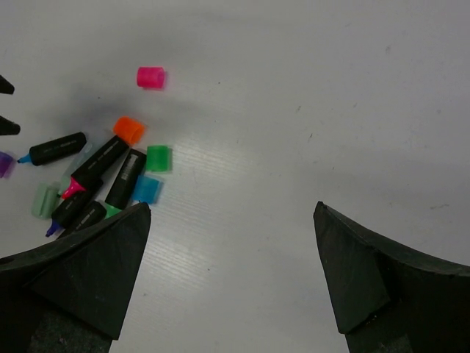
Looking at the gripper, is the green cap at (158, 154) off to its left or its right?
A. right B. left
B
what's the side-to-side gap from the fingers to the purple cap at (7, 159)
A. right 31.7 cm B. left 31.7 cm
B
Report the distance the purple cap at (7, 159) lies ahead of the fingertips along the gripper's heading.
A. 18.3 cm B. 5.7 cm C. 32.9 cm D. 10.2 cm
A
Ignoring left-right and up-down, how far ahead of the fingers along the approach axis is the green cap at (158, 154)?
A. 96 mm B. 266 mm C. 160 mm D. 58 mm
C
